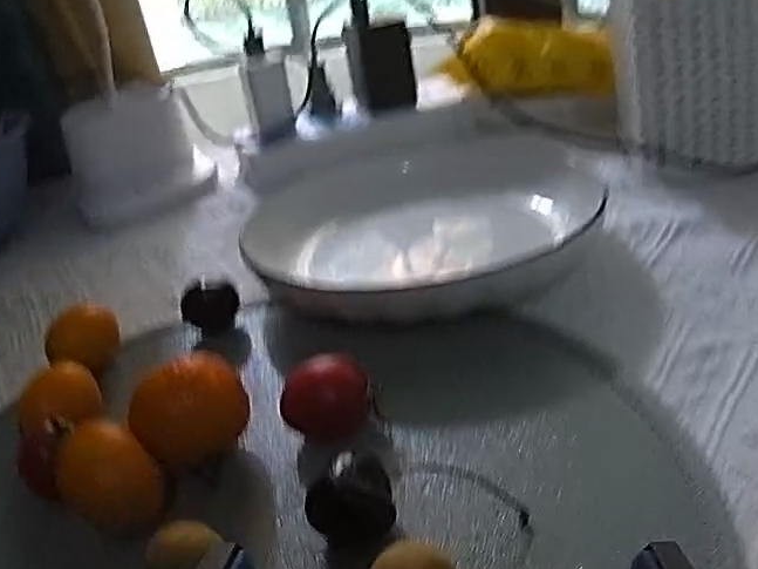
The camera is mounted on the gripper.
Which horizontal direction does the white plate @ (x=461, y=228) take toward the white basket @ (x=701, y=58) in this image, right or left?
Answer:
right
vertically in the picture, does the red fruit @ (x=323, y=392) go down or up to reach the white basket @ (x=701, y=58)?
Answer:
up
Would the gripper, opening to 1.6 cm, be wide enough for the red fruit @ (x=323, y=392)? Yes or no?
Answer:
no
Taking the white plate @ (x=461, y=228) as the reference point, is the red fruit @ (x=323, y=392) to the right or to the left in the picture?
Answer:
left
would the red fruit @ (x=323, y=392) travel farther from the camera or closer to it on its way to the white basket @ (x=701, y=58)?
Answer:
farther
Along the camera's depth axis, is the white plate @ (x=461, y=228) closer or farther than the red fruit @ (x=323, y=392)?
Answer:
farther
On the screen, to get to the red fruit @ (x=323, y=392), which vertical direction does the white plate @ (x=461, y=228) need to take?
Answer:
down
